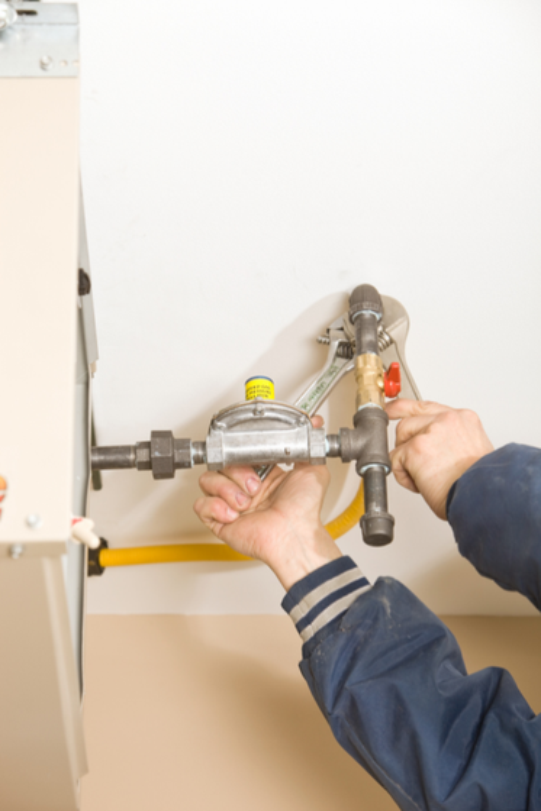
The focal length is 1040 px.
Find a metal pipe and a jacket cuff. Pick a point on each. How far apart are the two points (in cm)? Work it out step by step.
Metal pipe: at (370, 417), depth: about 100.4 cm
Jacket cuff: at (324, 597), depth: about 100.8 cm
Offset across the image: about 18.0 cm
Depth offset = 100.8 - 100.4 = 0.4 cm
Straight-line distance = sqrt(offset across the image^2 + depth offset^2) = sqrt(18.0^2 + 0.4^2) = 18.0 cm
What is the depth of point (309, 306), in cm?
118.4
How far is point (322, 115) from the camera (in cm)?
105.7
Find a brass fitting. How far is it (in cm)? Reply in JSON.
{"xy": [369, 380], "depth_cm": 103.1}
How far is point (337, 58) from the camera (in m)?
1.03
